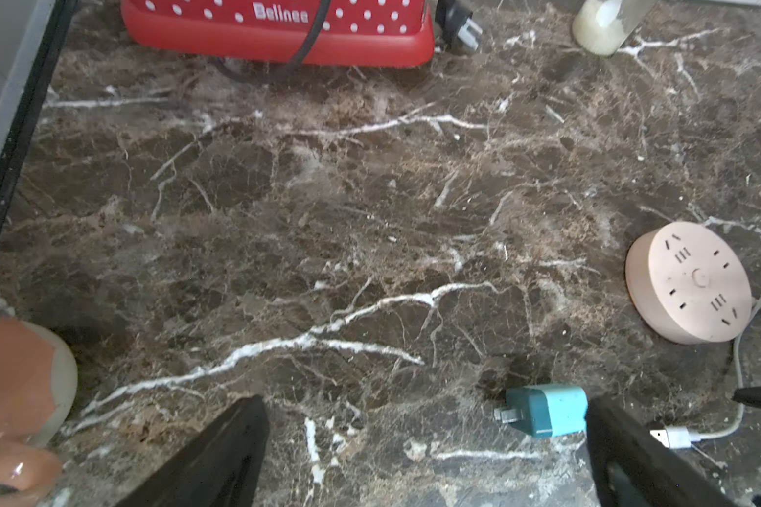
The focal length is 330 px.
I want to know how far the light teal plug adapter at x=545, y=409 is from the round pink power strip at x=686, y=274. Roughly 18 centimetres
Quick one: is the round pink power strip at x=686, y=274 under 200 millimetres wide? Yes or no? Yes
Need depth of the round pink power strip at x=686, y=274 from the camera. Roughly 29 centimetres
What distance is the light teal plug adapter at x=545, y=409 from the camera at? Roughly 22 centimetres
